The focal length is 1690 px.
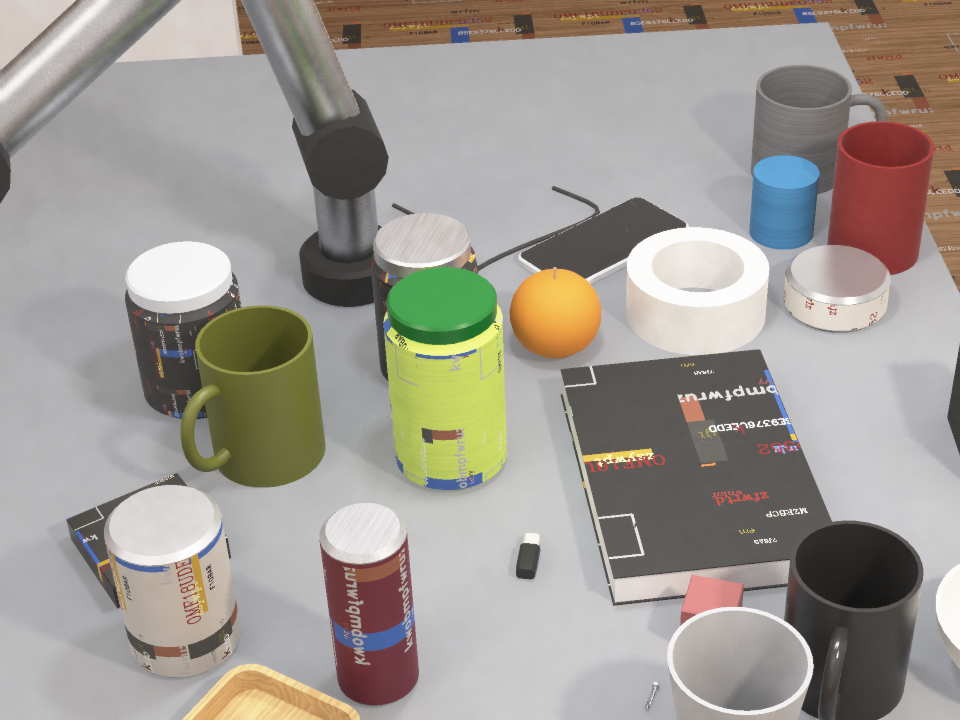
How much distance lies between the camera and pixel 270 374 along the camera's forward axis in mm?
1192

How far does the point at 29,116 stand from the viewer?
1235 mm

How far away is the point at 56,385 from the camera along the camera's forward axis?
136.1cm

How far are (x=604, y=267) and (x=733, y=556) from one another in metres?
0.38

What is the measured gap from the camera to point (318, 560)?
3.898 feet

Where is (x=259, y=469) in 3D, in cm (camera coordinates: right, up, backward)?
(-16.2, -8.1, -124.1)

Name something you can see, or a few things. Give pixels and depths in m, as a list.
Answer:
- phone (601,240): 1.486 m
- jar (175,317): 1.257 m

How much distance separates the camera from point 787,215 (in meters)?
1.46

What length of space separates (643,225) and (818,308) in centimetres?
20.3

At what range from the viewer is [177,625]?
3.513 ft

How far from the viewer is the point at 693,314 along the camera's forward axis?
1338mm

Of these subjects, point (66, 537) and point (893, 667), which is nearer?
point (893, 667)

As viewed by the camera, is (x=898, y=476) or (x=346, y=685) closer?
(x=346, y=685)

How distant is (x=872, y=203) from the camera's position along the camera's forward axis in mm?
1400

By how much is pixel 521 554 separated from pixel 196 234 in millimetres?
525

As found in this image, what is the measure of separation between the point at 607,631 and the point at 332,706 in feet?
0.64

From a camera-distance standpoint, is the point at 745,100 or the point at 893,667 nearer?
the point at 893,667

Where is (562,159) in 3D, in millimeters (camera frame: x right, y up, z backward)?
(79, 192, -1615)
